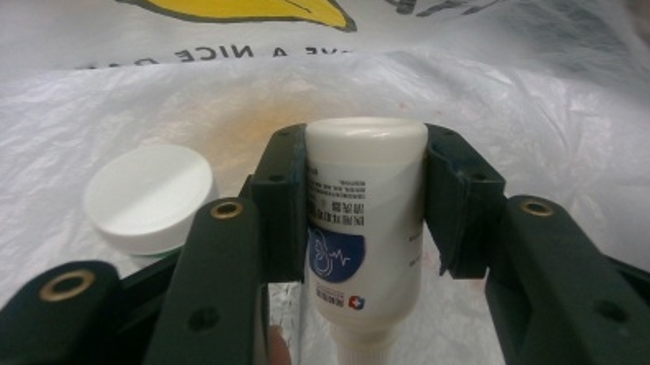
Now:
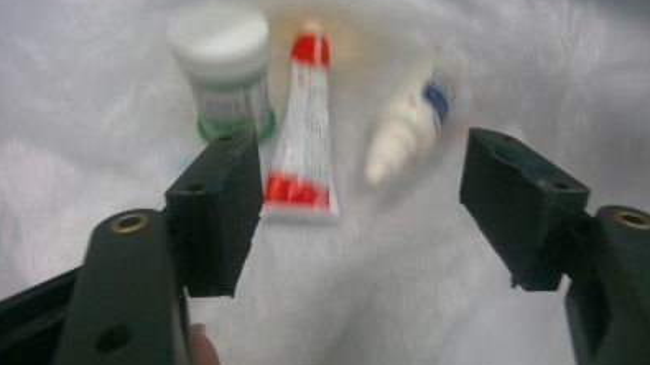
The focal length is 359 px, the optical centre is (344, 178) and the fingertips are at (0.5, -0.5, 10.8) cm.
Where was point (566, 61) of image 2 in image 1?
[570, 163]
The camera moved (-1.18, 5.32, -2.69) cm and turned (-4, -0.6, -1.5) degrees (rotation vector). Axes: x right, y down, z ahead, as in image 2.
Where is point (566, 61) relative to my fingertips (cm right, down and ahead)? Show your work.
Same point in image 1: (570, 163)
Lens distortion: small
With the camera's turn undone = (570, 163) rotated by (4, 0.6, 1.5) degrees = (577, 144)
Shift in y = 144 − 61 = 83 px
Pixels from centre = 144 − 178 = -34 px
Depth = (focal length × move down − pixels from centre × move ahead) ÷ shift = (359 × 5.32 − (-34) × (-2.69)) ÷ 83 = (1909.88 − 91.46) ÷ 83 = 1818.42 ÷ 83 = 21.9 cm
Right of the camera ≈ 13.7 cm
Down from the camera ≈ -7.2 cm
From the fingertips = (right, down, depth) − fingertips = (13.7, -7.2, 21.9) − (0.5, -0.5, 10.8) = (13.2, -6.7, 11.1) cm
Would the fingertips close on that exact spot? no
